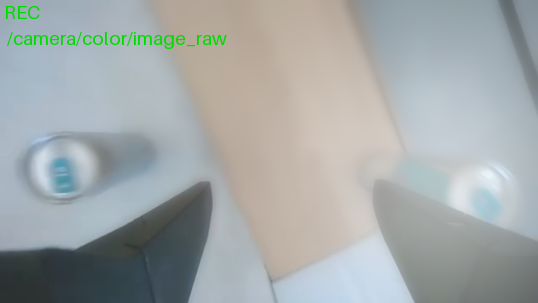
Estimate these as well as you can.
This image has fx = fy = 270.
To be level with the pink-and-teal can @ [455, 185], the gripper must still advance 7 cm.
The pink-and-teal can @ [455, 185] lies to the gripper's right.
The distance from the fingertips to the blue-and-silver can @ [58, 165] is 17 cm.
